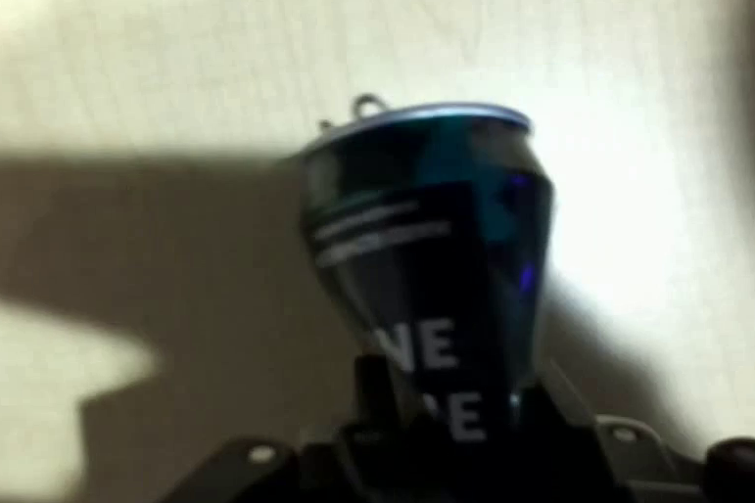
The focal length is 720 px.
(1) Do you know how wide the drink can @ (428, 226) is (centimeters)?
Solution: Around 4.4 cm.
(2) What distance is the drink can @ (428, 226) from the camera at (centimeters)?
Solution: Around 12.9 cm.
